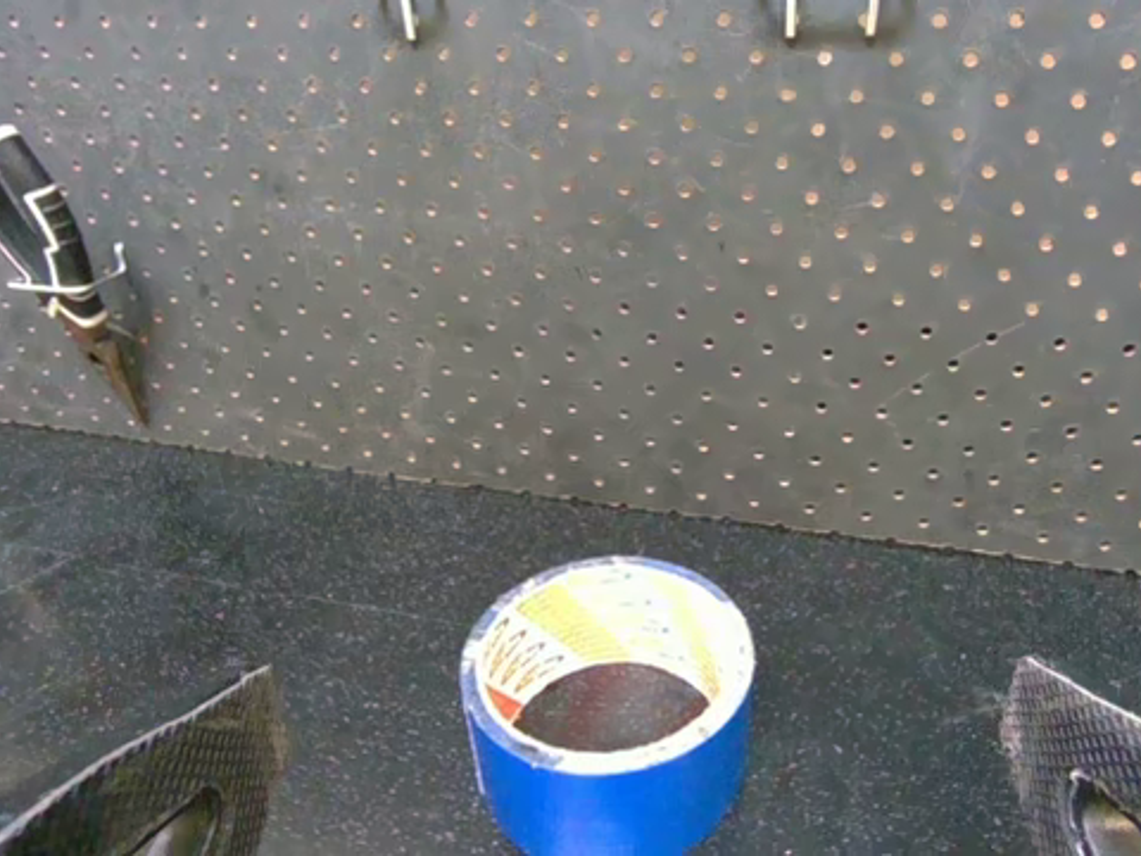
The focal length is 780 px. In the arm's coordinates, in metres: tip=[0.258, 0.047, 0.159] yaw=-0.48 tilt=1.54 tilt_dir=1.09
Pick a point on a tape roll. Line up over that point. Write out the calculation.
Tape roll: pixel (609, 700)
Spot straight below the gripper: below the image
Offset right in the image ≈ -0.017 m
Offset up in the image ≈ 0.131 m
Image right, in the arm's axes = (cos(yaw), sin(yaw)) = (cos(-0.48), sin(-0.48)) = (0.887, -0.462)
Image up, in the arm's axes = (-sin(yaw), cos(yaw)) = (0.462, 0.887)
Move = offset right × image right + offset up × image up = -0.017 × (0.887, -0.462) + 0.131 × (0.462, 0.887) = (0.045, 0.124) m
Target = tip + move = (0.258, 0.047) + (0.045, 0.124) = (0.303, 0.171) m
Distance to move = √(0.045² + 0.124²) = 0.132 m
Lined up to begin with (within 0.02 m)? 0.132 ≥ 0.02, so no
